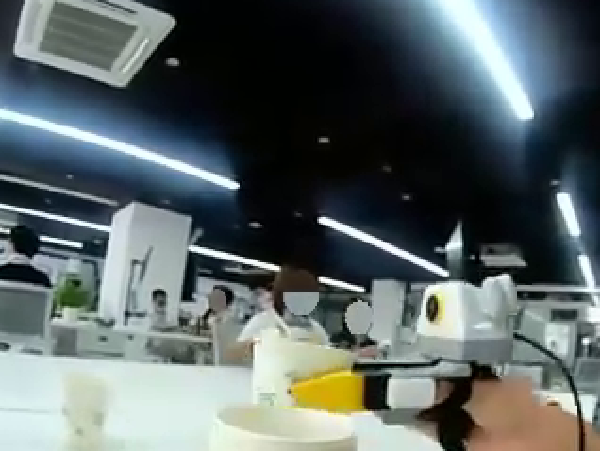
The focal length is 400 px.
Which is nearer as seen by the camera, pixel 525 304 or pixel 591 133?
pixel 591 133

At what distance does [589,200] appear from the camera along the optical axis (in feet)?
11.557

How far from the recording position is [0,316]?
1.602 m

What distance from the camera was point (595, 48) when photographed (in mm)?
1788

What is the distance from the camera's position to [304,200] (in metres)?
4.762

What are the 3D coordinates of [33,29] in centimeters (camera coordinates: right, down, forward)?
(-158.0, -127.6, 180.0)

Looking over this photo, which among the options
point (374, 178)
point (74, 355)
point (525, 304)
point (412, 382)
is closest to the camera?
point (412, 382)

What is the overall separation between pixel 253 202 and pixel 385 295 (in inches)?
85.92

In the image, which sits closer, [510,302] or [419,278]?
[510,302]

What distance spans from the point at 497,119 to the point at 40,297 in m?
3.292

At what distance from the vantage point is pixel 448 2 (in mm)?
1737

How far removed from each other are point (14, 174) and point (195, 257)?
2.972 meters

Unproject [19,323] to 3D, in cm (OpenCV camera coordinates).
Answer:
(-148.0, 42.9, 167.7)

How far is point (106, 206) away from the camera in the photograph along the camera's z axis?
17.862 feet

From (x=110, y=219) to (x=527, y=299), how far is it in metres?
6.216

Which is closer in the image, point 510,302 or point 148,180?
point 510,302

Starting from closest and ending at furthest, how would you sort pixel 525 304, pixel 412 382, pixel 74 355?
pixel 412 382 → pixel 74 355 → pixel 525 304

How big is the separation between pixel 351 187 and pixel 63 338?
10.385 ft

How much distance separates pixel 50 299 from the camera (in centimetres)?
180.9

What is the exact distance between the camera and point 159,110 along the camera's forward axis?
3187 mm

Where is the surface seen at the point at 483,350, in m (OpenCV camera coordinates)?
(0.144, 0.093, 0.277)

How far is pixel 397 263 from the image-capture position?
219.51 inches

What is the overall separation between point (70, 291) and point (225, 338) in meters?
1.754
